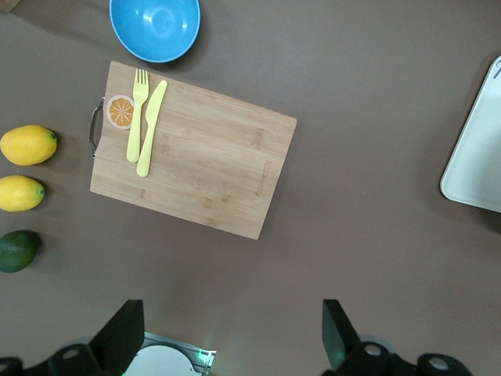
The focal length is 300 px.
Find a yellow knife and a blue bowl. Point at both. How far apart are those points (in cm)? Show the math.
Yellow knife: pixel (155, 101), depth ≈ 51.7 cm
Blue bowl: pixel (157, 30), depth ≈ 49.5 cm
Gap in the image plane ≈ 11.0 cm
Depth gap = 51.7 - 49.5 = 2.2 cm
Total distance = √(gap in the image plane² + depth gap²) = √(11.0² + 2.2²) = 11.2 cm
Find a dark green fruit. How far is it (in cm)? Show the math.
Position in the image: (19, 246)
Edge pixels: (20, 230), (20, 269)
Span in pixels = 269 - 230 = 39 px
Actual span ≈ 7.3 cm
Distance = focal length × actual span / span in pixels = 300 × 7.3 / 39 = 56.2 cm
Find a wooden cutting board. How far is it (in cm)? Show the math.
Position in the image: (221, 146)
Edge pixels: (167, 213), (204, 90)
Span in pixels = √((204 - 167)² + (213 - 90)²) = 128 px
Actual span ≈ 23.7 cm
Distance = focal length × actual span / span in pixels = 300 × 23.7 / 128 = 55.5 cm
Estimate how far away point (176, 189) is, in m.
0.562
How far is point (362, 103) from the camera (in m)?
0.529
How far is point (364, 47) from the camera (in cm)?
50.6
